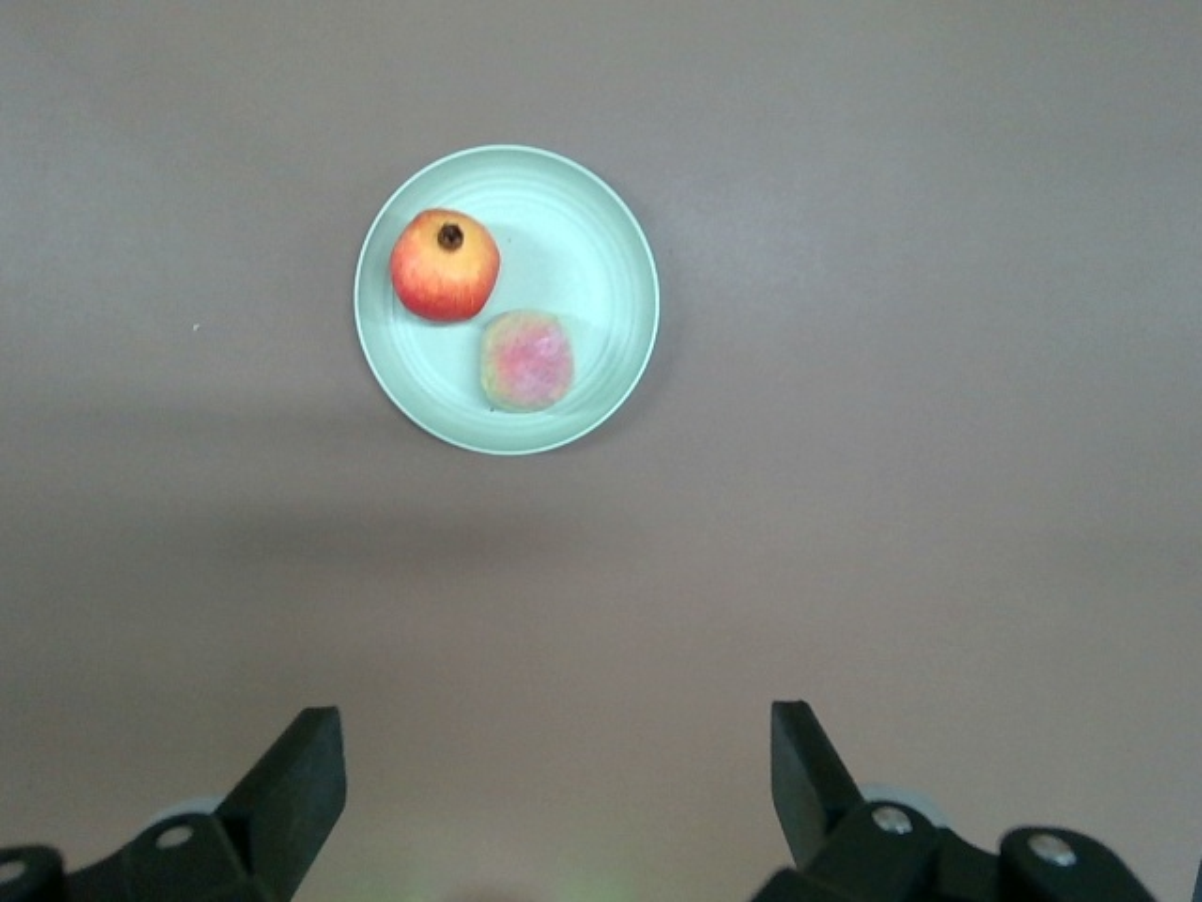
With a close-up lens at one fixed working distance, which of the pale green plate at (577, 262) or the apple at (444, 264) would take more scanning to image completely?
the pale green plate
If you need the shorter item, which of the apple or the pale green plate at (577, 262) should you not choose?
the pale green plate
